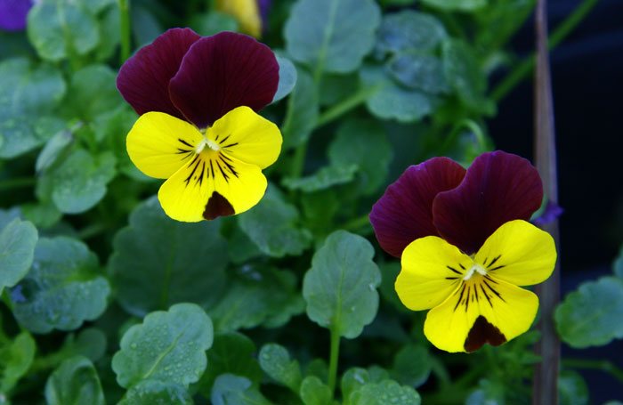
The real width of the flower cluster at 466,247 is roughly 0.030 meters.
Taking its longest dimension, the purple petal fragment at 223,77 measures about 0.018 meters.
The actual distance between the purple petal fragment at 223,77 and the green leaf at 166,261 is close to 0.052 meters.
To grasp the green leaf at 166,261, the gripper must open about 0.023 meters.
